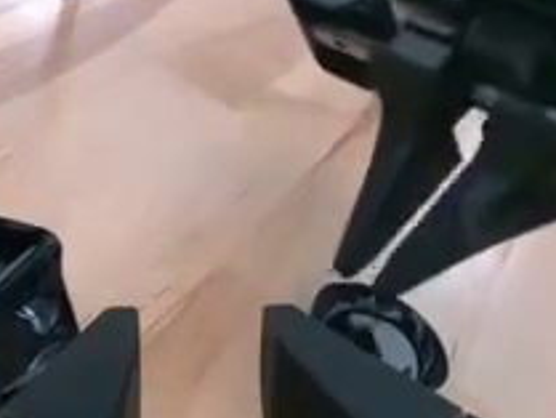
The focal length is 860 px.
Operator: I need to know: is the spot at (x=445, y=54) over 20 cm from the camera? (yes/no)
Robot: Yes
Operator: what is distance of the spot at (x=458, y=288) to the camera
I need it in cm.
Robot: About 38.3 cm
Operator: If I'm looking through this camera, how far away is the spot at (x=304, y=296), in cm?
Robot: About 33.2 cm
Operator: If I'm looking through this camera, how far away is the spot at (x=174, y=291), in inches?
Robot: About 11.9 in
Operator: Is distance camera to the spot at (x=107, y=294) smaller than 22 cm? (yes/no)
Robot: No
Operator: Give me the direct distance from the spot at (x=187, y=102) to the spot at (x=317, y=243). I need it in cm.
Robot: About 9.7 cm
